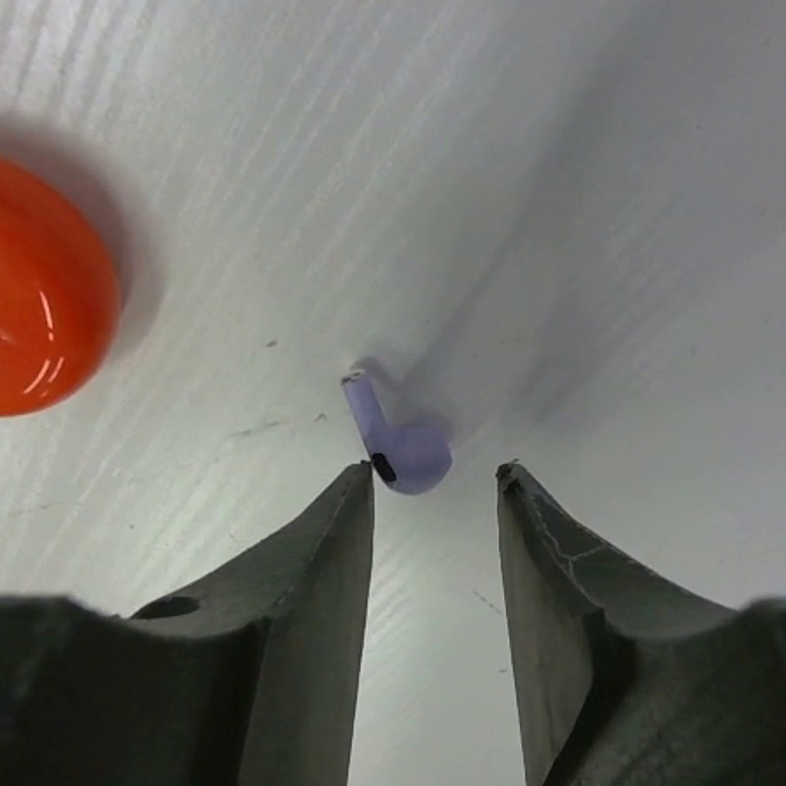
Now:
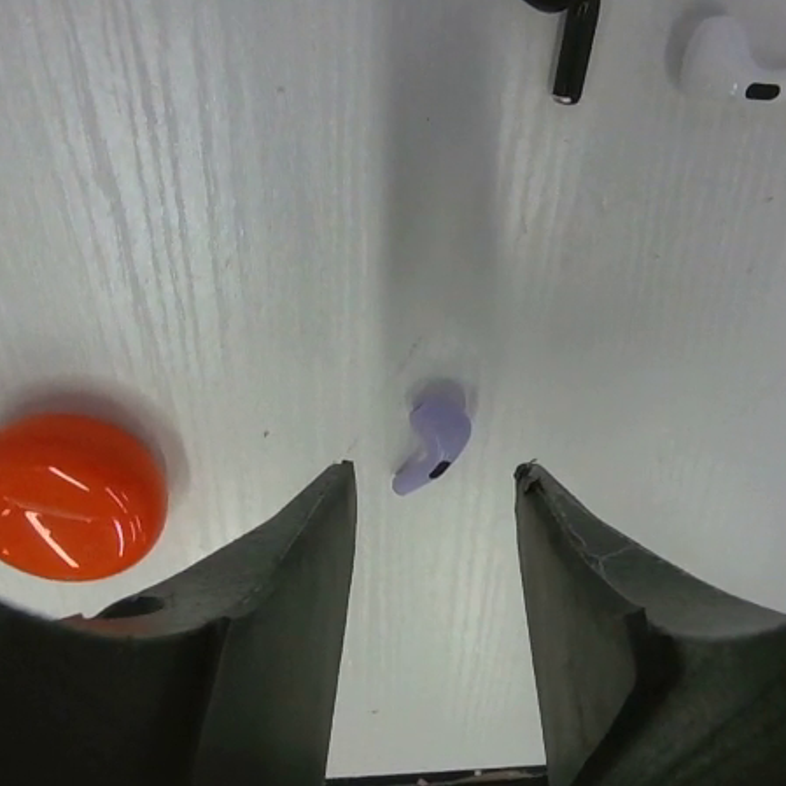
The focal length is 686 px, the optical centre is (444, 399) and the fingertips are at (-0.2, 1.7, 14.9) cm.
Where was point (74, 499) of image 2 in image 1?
out of view
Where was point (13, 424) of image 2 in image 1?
out of view
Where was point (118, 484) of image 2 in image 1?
[56, 293]
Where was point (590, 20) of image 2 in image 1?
out of view
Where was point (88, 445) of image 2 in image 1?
[36, 223]
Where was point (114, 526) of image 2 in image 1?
[30, 350]
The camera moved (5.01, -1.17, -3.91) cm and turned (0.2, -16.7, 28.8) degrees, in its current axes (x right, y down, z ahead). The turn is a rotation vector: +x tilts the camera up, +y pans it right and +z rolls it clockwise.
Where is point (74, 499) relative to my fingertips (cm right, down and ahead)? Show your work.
In image 1: out of view, so can't triangulate
Depth: about 16.7 cm
Right of the camera = (x - centre x) * depth / focal length = (74 - 444) * 16.7 / 686 = -9.0 cm
Down from the camera = (y - centre y) * depth / focal length = (499 - 399) * 16.7 / 686 = 2.4 cm
Offset = (right, down, depth) - fingertips = (-9.0, 2.4, 16.7) - (-0.2, 1.7, 14.9) = (-8.8, 0.7, 1.8) cm
Between the fingers? no
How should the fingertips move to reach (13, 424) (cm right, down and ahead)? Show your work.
In image 1: out of view, so can't triangulate
Depth: about 16.6 cm
Right of the camera: about -10.6 cm
Down from the camera: about 0.6 cm
Offset = (right, down, depth) - fingertips = (-10.6, 0.6, 16.6) - (-0.2, 1.7, 14.9) = (-10.4, -1.1, 1.7) cm
Between the fingers? no
